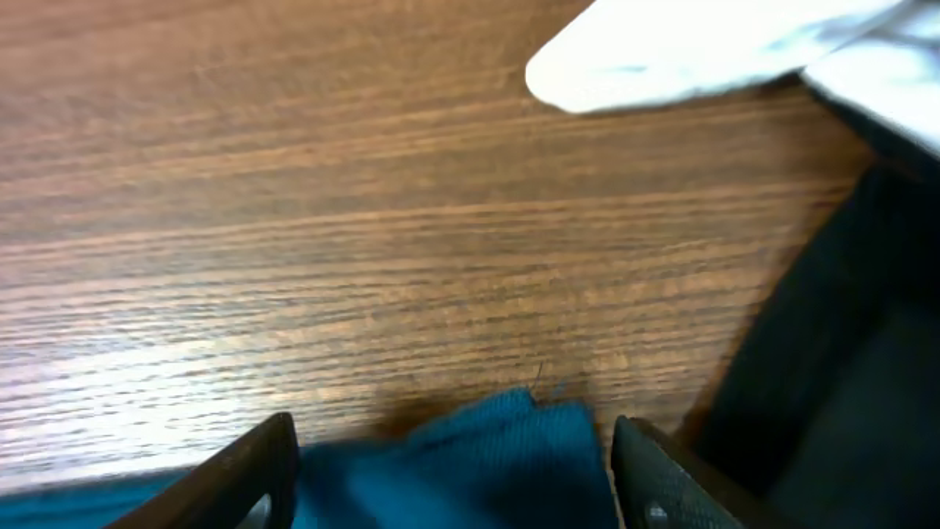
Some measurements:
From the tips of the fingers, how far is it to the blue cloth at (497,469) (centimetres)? 1.6
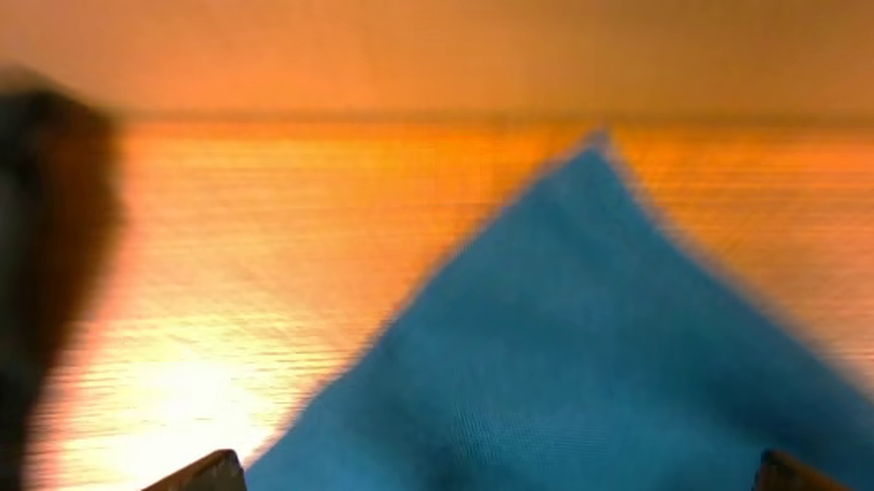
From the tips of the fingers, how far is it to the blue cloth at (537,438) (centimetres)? 7.7
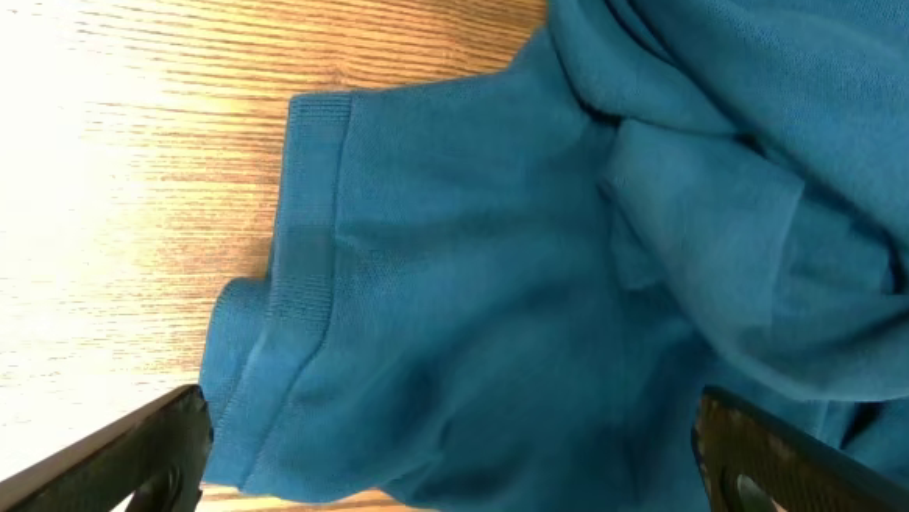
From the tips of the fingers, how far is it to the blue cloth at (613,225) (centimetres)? 13.4
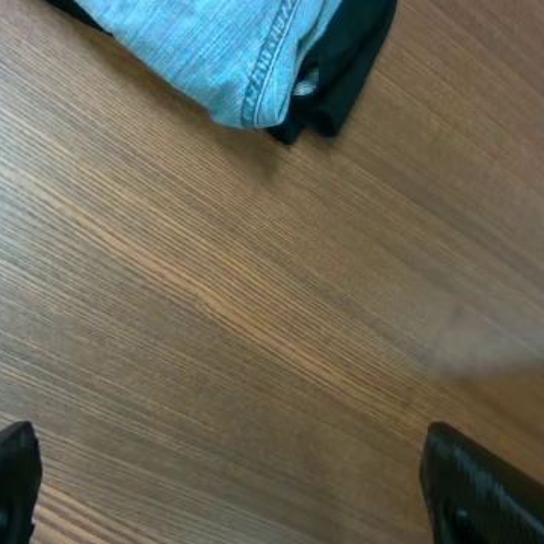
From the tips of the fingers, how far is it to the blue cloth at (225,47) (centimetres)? 20.3
